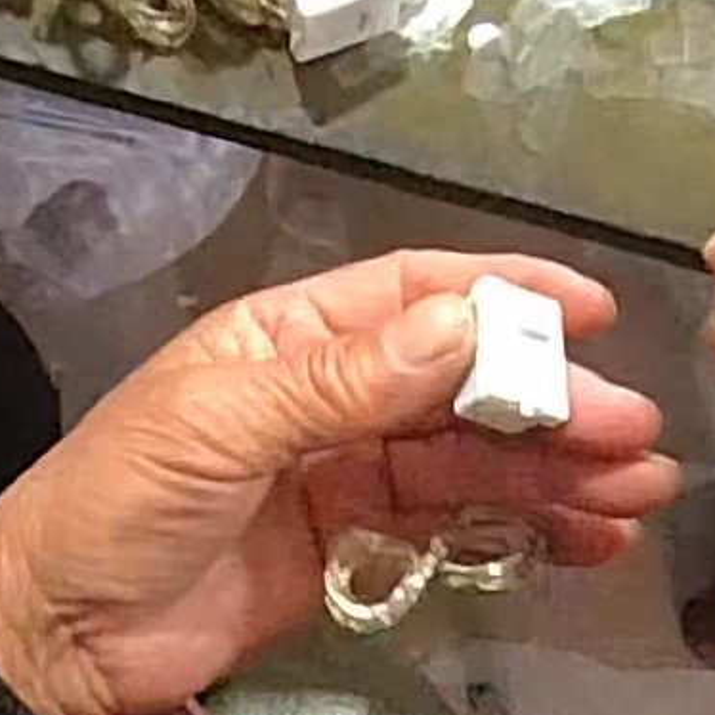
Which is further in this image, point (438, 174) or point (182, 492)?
point (438, 174)

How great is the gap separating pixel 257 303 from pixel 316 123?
0.052 m

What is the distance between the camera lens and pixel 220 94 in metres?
0.295

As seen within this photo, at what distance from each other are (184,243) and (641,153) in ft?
2.201

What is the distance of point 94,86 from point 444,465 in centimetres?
12.2

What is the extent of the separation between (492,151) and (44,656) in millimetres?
153

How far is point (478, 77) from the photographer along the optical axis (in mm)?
299

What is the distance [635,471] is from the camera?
0.241 m

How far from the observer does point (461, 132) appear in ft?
0.974

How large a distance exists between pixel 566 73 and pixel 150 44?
0.100 metres

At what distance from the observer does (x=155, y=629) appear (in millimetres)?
253

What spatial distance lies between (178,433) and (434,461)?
2.42 inches

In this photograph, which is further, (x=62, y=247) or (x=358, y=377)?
(x=62, y=247)

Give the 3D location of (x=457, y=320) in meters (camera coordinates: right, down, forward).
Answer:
(0.018, -0.007, 0.234)

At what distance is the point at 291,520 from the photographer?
27.2cm

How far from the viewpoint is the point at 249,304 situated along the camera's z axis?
10.59 inches

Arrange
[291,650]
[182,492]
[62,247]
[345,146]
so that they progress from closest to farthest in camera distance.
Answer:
[182,492] → [345,146] → [291,650] → [62,247]

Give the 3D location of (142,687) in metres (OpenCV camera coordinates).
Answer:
(-0.045, 0.069, 0.255)

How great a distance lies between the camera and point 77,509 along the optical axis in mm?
239

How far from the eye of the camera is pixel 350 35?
29.0cm

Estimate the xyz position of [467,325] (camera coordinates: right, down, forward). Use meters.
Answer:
(0.020, -0.006, 0.234)

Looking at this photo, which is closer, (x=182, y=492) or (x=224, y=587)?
(x=182, y=492)

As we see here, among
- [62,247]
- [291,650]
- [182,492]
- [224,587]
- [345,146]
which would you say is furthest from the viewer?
[62,247]
